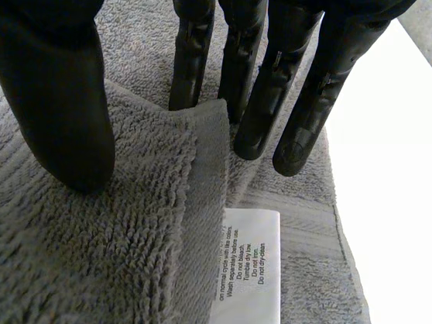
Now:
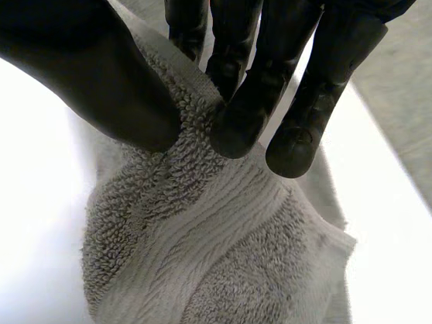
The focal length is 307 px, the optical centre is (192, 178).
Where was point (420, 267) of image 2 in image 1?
[405, 98]
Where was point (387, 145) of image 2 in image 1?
out of view
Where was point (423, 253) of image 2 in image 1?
[409, 85]
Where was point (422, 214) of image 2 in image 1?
[405, 45]
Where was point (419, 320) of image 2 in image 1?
[407, 153]
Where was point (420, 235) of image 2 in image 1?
[403, 66]
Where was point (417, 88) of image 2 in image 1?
out of view
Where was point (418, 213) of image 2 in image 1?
[400, 44]
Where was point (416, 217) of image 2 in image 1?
[398, 47]
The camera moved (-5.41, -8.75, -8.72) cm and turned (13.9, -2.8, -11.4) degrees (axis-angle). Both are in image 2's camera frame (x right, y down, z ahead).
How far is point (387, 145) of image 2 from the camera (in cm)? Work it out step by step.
In image 1: out of view, so can't triangulate
Depth ≈ 65.5 cm
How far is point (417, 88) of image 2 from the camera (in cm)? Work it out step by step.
In image 1: out of view, so can't triangulate
Depth ≈ 62.9 cm
